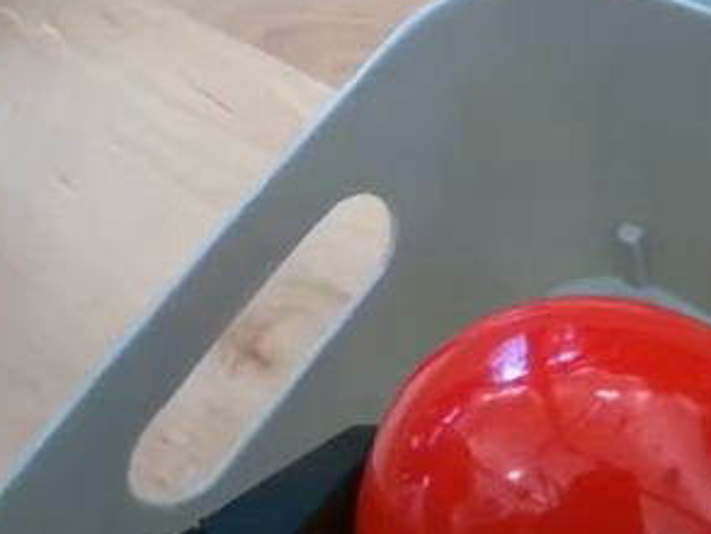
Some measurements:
At what distance from the camera does the red ball at (600,525) appear, in cm? -> 6.5 cm
Measure the straight-line distance from the red ball at (600,525) to the point at (319,302). [cm] -> 13.8 cm
Quick one: depth of the point at (161,370), in cm? -> 11.2 cm
Does the point at (695,464) sit beyond the 4 cm mark from the camera? -> yep
How far does the point at (673,265) lie from the point of view of this shot, in cm? -> 15.1 cm
Compute the depth difference, the point at (319,302) minus the point at (389,523). [cm] -> 12.3 cm
the depth at the point at (40,241), in cm? -> 24.7 cm
